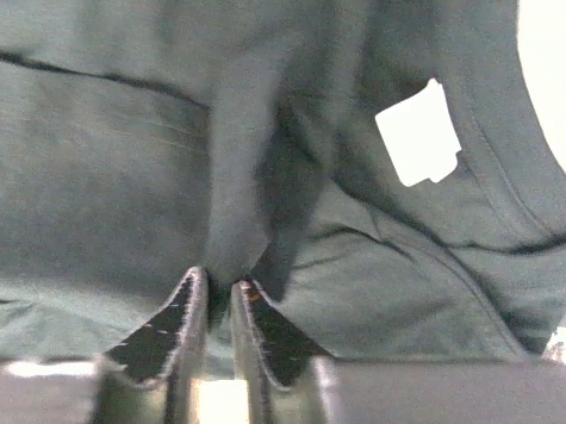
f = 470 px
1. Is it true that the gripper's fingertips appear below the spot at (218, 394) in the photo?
no
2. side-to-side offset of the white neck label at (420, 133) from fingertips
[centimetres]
right by 7.9 centimetres
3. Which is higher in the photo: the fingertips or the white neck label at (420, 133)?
the white neck label at (420, 133)
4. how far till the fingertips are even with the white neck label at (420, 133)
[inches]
2.4 inches
